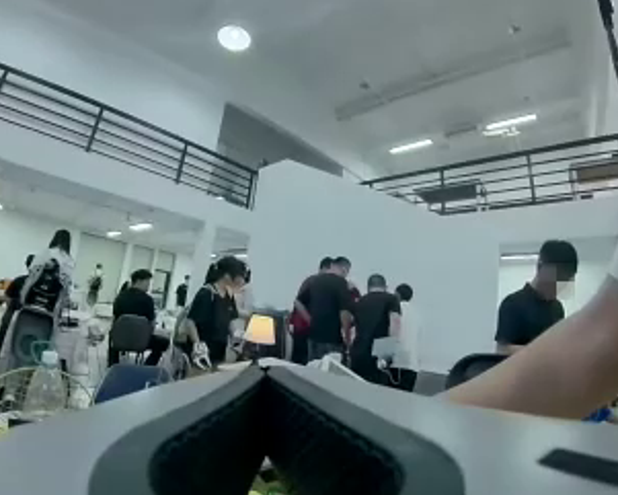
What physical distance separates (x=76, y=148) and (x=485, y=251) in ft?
16.08

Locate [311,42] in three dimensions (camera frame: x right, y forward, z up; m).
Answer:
(0.134, 4.745, 3.529)

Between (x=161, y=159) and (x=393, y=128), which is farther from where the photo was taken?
(x=393, y=128)

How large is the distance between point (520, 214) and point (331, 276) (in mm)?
3014

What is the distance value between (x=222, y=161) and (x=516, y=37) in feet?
18.01

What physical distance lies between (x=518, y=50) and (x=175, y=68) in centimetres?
595.2

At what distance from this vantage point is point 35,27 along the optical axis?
264.4 centimetres

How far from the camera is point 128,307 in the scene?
3.03 meters

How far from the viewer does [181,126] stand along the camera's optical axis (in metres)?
4.59

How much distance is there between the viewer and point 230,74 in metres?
5.23

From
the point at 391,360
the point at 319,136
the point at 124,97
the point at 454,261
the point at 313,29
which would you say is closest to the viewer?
the point at 391,360

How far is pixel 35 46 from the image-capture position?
2.69m

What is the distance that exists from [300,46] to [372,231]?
11.693 ft

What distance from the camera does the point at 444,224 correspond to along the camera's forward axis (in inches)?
131.58

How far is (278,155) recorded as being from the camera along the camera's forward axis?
7045mm

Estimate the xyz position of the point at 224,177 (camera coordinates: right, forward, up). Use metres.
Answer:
(-1.495, 5.330, 1.258)

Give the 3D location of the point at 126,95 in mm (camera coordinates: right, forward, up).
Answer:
(-2680, 3800, 2278)

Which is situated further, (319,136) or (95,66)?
(319,136)

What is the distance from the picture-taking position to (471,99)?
5848 mm

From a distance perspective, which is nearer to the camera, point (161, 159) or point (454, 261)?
point (454, 261)

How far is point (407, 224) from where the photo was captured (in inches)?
140.80

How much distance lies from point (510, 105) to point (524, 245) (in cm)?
361.9

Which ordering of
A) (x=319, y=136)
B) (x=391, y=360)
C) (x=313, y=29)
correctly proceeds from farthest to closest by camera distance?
(x=319, y=136)
(x=313, y=29)
(x=391, y=360)
